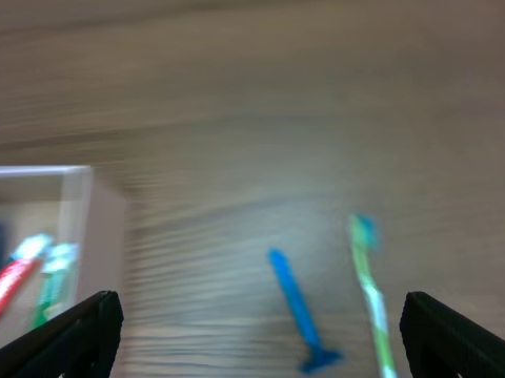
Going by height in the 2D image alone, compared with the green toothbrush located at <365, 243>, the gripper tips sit lower.
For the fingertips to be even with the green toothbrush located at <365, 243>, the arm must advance 22 cm.
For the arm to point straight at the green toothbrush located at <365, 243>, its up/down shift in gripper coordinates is 12 cm down.
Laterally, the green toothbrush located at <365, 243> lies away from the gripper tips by 11 cm to the right.
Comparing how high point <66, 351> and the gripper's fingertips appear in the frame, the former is lower.
